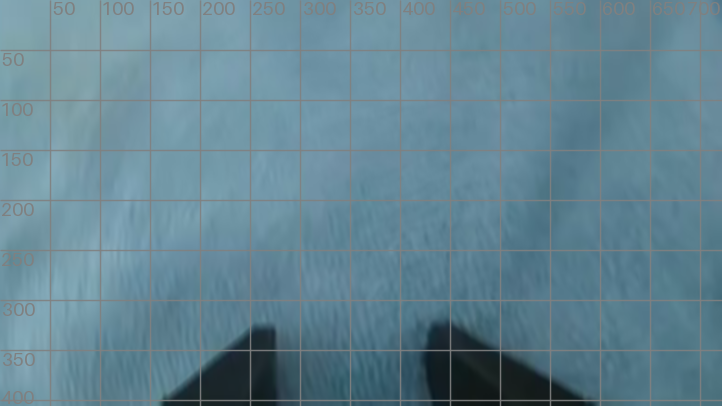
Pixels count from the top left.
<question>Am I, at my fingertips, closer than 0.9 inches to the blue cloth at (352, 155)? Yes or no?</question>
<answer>No</answer>
